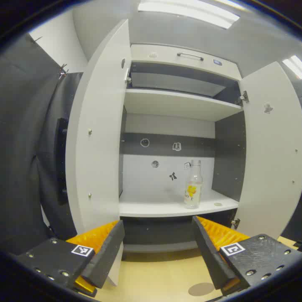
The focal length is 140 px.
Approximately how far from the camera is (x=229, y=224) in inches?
17.65

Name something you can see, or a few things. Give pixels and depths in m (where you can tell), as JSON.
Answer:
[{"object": "pale wood-grain table", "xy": [154, 276]}, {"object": "bottle", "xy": [193, 184], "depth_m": 0.453}, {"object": "slim metal handle", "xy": [190, 56], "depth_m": 0.420}, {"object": "round brown coaster", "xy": [201, 288]}, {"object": "cabinet", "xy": [178, 104], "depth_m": 0.529}]

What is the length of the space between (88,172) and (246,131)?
56.4cm

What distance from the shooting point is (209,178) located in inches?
27.90

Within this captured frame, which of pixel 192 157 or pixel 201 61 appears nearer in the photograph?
pixel 201 61

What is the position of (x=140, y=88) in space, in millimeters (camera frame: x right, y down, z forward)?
(-59, -398, 675)

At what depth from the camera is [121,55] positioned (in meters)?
0.254

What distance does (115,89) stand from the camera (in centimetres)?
27.9

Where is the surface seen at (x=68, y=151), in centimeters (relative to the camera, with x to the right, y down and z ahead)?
(-9.4, 0.0, 13.1)

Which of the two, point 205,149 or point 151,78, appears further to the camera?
point 205,149

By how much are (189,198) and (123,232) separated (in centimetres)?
37.2

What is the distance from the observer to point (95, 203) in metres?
0.188

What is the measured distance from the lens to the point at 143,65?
43.7 centimetres

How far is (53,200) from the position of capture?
0.784 m

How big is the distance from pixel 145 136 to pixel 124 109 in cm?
19.9

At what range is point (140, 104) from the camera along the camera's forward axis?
545 millimetres

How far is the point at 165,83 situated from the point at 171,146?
1.246ft

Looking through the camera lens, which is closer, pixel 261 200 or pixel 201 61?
pixel 261 200
